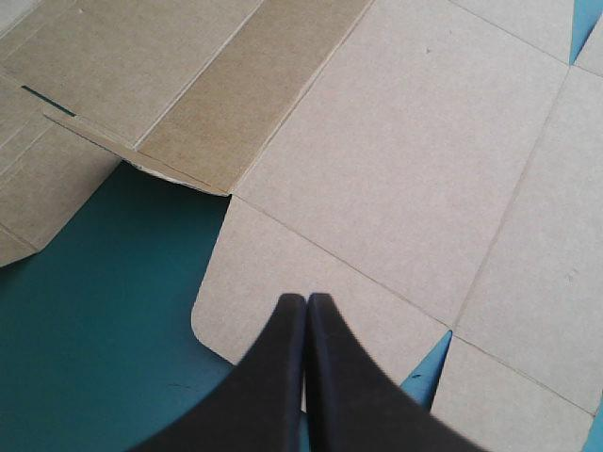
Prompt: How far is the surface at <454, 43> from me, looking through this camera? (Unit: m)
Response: 0.437 m

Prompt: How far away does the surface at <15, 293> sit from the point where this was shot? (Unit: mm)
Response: 336 mm

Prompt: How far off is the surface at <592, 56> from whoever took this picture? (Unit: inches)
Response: 17.1 in

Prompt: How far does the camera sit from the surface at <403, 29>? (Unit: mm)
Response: 443 mm

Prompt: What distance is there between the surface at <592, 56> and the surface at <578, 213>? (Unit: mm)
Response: 167 mm

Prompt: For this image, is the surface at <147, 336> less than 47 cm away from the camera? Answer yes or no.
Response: yes

